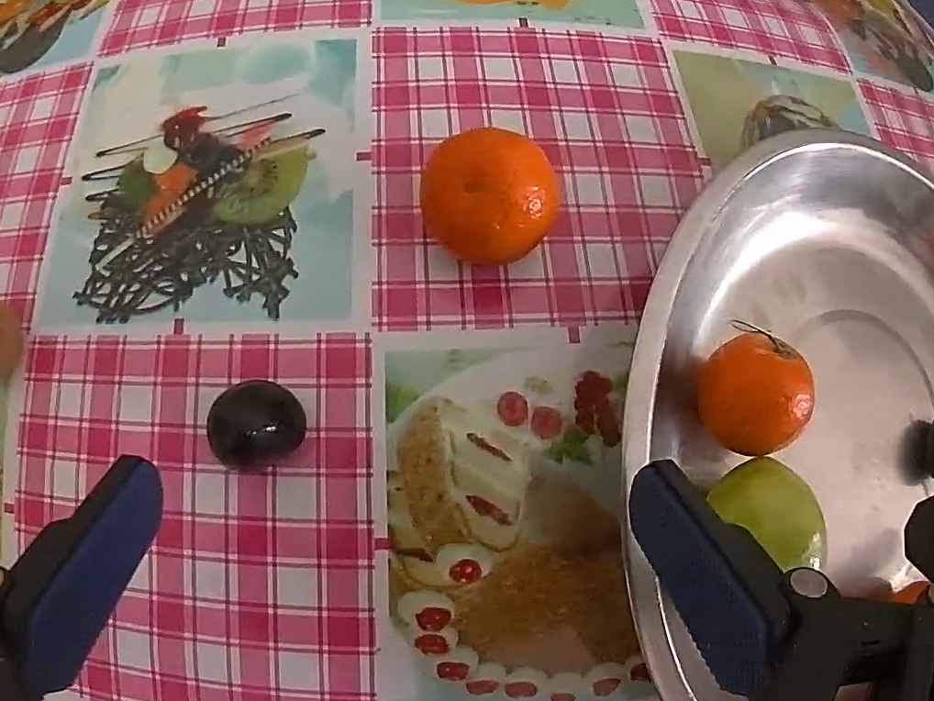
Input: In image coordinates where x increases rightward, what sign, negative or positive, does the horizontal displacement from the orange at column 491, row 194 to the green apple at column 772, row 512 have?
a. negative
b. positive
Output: b.
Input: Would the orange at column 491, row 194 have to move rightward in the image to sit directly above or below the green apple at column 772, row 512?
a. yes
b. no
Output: a.
